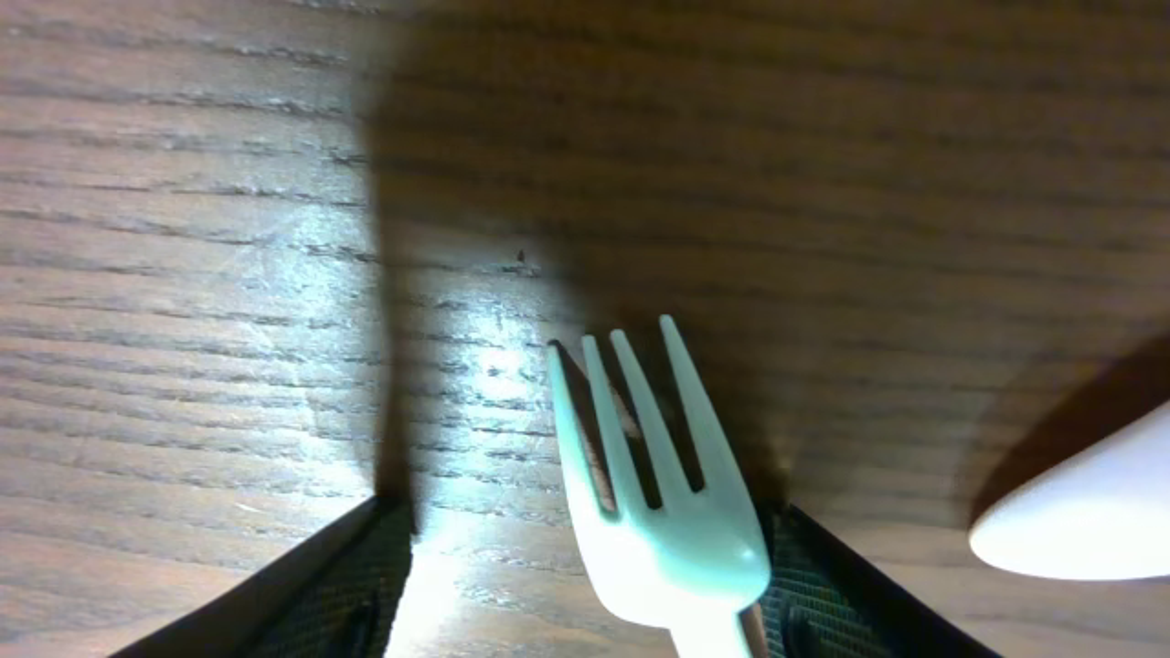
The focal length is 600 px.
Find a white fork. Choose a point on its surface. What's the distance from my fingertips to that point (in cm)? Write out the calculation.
Where the fingertips would meet: pixel (578, 544), depth ~ 9.5 cm
White fork: pixel (677, 556), depth ~ 8.2 cm
Forward = object depth - fingertip depth = 8.2 - 9.5 = -1.3 cm
Right of the fingertips ~ 1.4 cm
Down from the fingertips ~ -0.3 cm
Total distance = sqrt(forward**2 + right**2 + down**2) = sqrt((-1.3)**2 + 1.4**2 + (-0.3)**2) = 1.9 cm
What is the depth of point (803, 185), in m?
0.068
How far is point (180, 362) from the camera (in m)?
0.082
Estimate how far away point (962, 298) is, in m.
0.075
